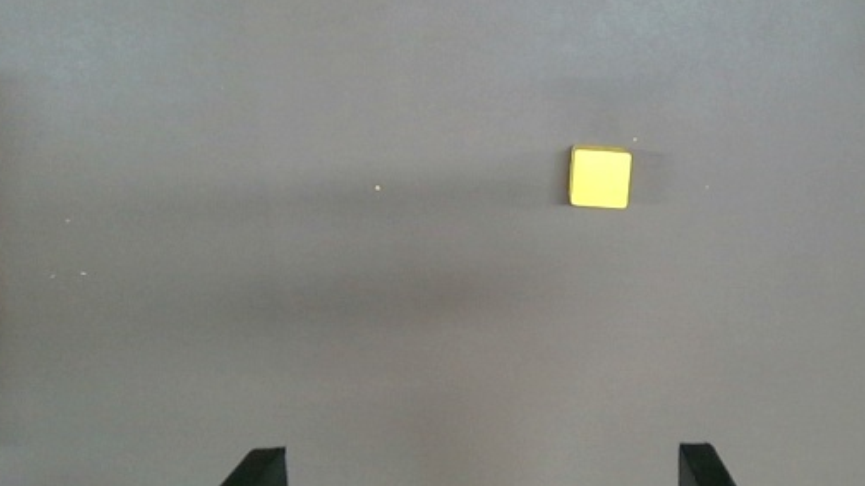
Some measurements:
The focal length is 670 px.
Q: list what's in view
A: A yellow block, a plain grey surface with a few tiny specks, and two dark gripper fingertips at the bottom edge.
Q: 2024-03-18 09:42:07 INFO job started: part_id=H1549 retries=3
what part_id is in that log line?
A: H1549
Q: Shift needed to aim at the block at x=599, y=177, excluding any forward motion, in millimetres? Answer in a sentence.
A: The in-plane displacement between the gripper axis and the block at x=599, y=177 amounts to 78mm to the right and 44mm up.
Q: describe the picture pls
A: A view down onto a mostly empty grey surface with a small yellow block in the upper right and two dark gripper tips poking in at the bottom.
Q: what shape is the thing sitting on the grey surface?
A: It looks like a cube with slightly rounded corners.
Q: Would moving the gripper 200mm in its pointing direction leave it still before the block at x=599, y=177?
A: Yes.
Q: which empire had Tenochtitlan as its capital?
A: Tenochtitlan was the capital of the Aztec Empire.
